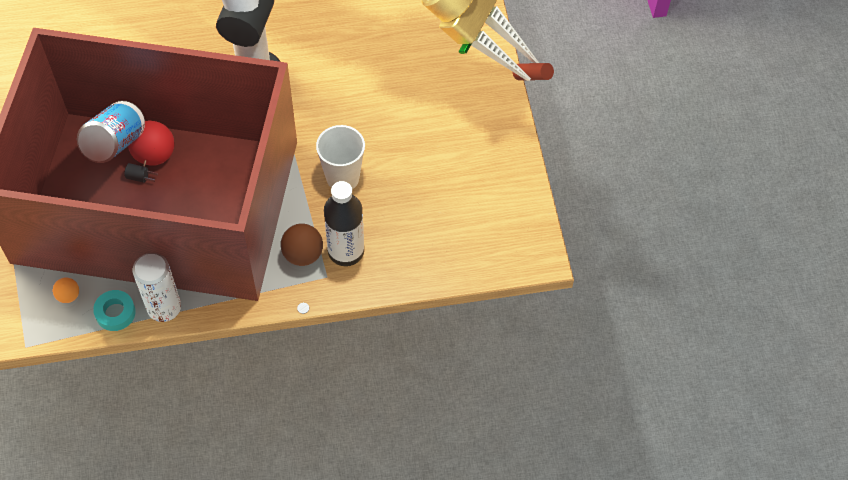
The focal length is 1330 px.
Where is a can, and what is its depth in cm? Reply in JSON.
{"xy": [110, 131], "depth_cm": 200.6}
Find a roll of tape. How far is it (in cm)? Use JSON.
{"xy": [109, 301], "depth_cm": 205.4}
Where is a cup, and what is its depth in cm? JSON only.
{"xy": [341, 152], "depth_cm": 216.8}
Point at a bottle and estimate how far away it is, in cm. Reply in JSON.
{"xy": [344, 226], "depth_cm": 199.5}
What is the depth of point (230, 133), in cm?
220.7
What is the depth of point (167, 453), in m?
2.614
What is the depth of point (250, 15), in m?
2.074
